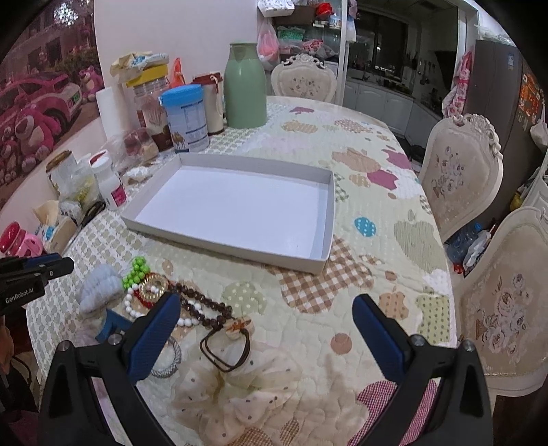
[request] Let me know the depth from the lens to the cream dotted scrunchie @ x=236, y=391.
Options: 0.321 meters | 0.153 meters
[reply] 0.153 meters
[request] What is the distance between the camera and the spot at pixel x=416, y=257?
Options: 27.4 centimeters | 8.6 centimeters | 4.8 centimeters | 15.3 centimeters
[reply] 27.4 centimeters
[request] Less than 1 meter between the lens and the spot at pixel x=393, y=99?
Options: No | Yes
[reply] No
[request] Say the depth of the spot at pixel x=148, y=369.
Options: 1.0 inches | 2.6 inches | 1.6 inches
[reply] 2.6 inches
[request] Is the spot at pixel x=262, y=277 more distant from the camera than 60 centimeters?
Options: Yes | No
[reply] No
